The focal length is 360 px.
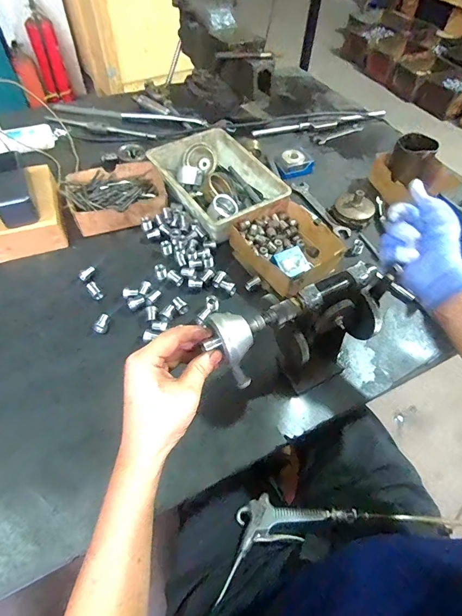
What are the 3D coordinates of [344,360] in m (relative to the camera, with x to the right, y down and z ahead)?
(0.165, 0.076, 0.517)

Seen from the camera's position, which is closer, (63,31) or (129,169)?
(129,169)

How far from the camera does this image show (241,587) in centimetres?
44.7

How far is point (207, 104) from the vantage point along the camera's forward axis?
963 millimetres

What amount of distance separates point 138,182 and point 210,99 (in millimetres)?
416

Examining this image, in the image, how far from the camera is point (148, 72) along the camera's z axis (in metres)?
1.955

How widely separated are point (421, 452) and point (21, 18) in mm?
2548

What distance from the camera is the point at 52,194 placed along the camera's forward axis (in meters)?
0.628

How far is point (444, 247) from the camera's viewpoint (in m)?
0.391

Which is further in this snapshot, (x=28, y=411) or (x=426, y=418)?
(x=426, y=418)

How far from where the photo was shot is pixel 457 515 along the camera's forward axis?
0.937 meters

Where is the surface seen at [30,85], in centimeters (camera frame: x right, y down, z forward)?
(-112.7, -125.2, 199.6)

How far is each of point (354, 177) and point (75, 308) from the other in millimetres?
642

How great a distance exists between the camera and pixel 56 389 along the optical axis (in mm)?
467

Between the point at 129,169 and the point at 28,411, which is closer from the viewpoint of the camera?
the point at 28,411

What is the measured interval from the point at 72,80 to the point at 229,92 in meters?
1.655

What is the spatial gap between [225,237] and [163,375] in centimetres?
38.6

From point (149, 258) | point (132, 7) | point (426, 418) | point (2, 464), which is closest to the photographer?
point (2, 464)

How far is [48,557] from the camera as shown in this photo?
37.7cm

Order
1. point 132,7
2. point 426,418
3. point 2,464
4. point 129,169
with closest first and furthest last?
1. point 2,464
2. point 129,169
3. point 426,418
4. point 132,7

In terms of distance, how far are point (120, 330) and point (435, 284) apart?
426 mm

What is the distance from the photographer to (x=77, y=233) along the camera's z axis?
0.653m

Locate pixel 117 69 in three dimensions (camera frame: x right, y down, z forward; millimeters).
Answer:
(-616, -1293, 1924)
